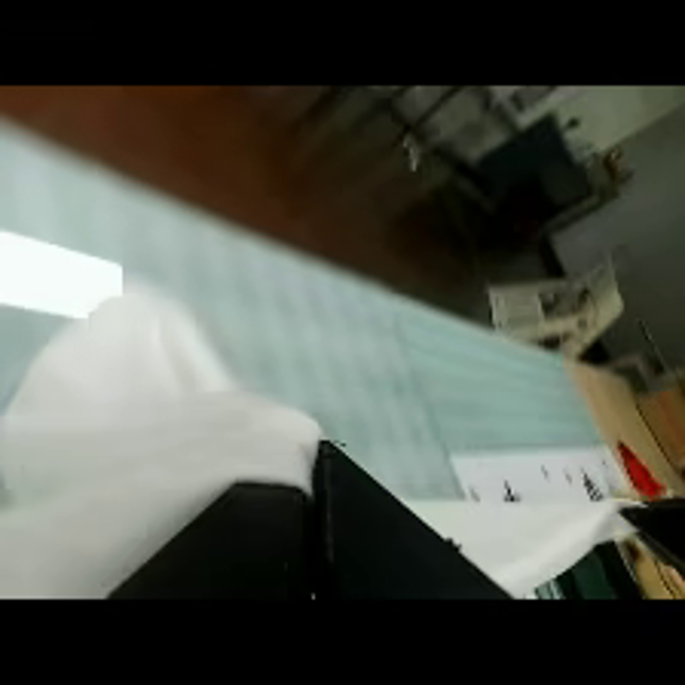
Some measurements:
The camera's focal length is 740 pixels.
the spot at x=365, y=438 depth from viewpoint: 35.6 inches.
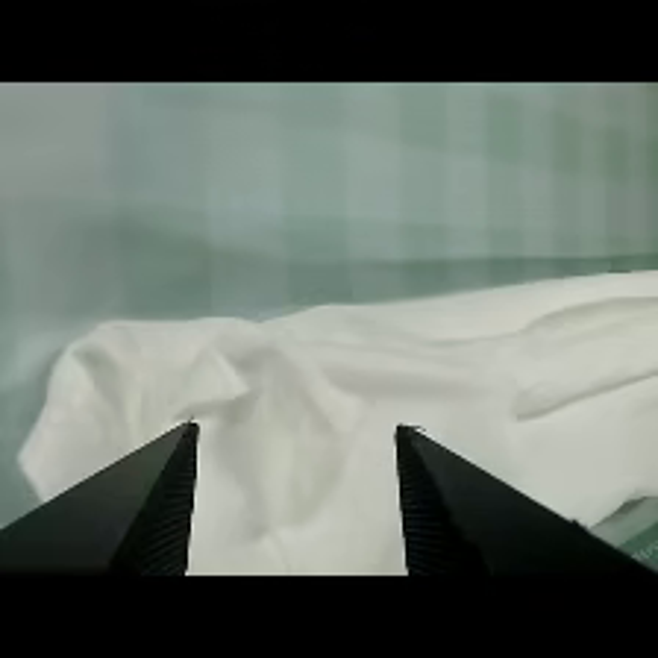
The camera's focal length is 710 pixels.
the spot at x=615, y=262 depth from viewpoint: 20.1 inches.
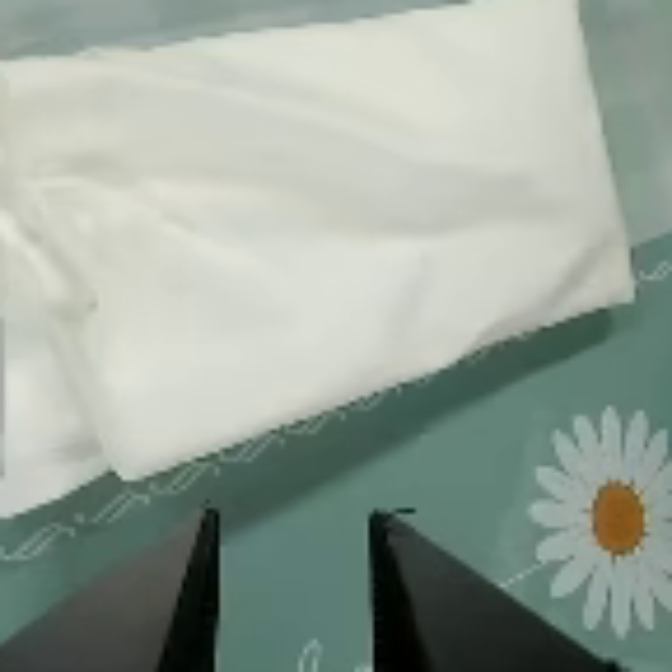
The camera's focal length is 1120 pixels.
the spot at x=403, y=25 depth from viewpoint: 20.1 inches.
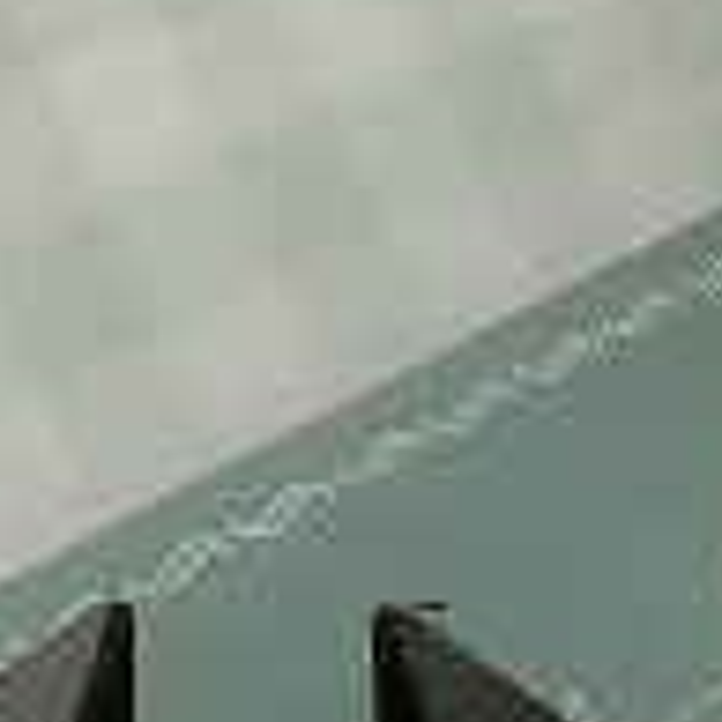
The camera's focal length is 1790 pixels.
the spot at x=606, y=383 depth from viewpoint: 21.4 inches.
